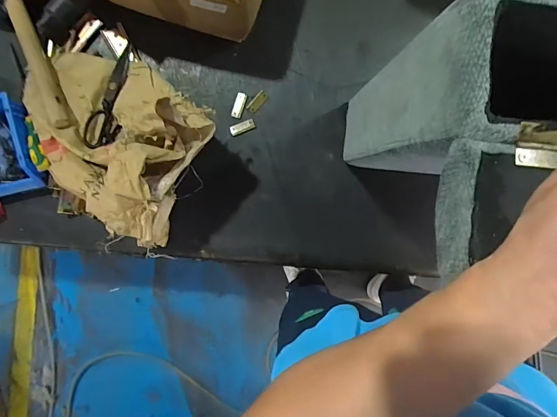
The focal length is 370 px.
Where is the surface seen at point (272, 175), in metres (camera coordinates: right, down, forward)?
(-0.012, -0.068, 0.774)

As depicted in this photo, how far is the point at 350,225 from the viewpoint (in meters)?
0.790

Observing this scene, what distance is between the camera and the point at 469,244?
1.003 ft

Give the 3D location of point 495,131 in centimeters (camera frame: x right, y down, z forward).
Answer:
(18.0, -6.4, 30.8)

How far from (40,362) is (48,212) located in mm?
573

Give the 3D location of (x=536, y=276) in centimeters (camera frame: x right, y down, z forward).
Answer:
(14.9, 3.9, 21.6)

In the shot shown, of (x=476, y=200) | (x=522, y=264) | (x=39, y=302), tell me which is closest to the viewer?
(x=522, y=264)

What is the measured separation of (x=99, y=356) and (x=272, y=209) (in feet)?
2.652

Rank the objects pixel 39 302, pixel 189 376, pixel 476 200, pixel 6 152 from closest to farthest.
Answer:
pixel 476 200 < pixel 6 152 < pixel 39 302 < pixel 189 376

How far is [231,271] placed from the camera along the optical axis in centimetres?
116.8

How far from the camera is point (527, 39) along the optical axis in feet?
1.677

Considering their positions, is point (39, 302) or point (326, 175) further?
point (39, 302)

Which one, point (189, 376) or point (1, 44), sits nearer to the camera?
point (1, 44)

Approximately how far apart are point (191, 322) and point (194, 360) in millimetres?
127

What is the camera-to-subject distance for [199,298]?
1.176 meters

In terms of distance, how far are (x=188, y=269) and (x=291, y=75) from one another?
674 millimetres

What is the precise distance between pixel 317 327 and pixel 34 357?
1004 millimetres

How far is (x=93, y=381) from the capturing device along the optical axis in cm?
115.4

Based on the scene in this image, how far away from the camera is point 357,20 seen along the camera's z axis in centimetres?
75.1

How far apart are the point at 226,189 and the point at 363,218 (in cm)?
29.2

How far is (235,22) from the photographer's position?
658mm

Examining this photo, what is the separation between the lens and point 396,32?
0.757 metres

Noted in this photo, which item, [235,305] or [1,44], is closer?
[1,44]
